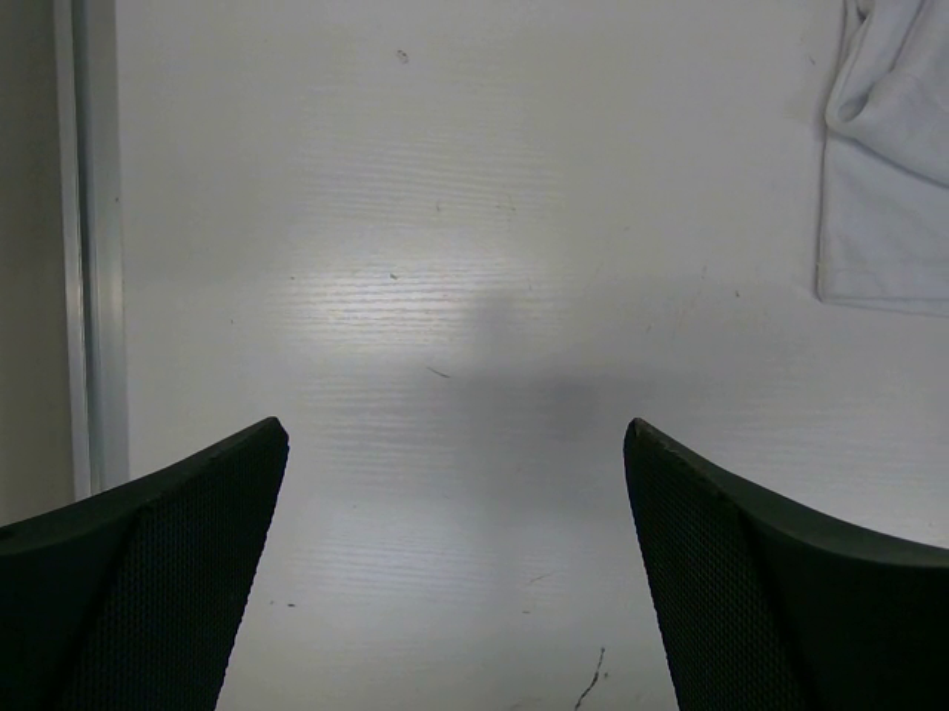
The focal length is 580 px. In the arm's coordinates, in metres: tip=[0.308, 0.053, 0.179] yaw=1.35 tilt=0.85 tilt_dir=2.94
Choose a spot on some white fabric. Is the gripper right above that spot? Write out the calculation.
White fabric: at (884, 225)
Going straight down, the gripper lands at: (471, 381)
Error right in the picture ~ 0.219 m
Error up in the picture ~ 0.086 m
Picture right, in the arm's axes = (cos(yaw), sin(yaw)) = (cos(1.35), sin(1.35)) = (0.219, 0.976)
Picture up, in the arm's axes = (-sin(yaw), cos(yaw)) = (-0.976, 0.219)
Move = error right * picture right + error up * picture up = 0.219 * (0.219, 0.976) + 0.086 * (-0.976, 0.219) = (-0.036, 0.233) m
Goal = tip + move = (0.308, 0.053) + (-0.036, 0.233) = (0.272, 0.286) m
Distance to move = sqrt((-0.036)**2 + 0.233**2) = 0.236 m
Lined up (within 0.02 m)? 0.236 >= 0.02, so no
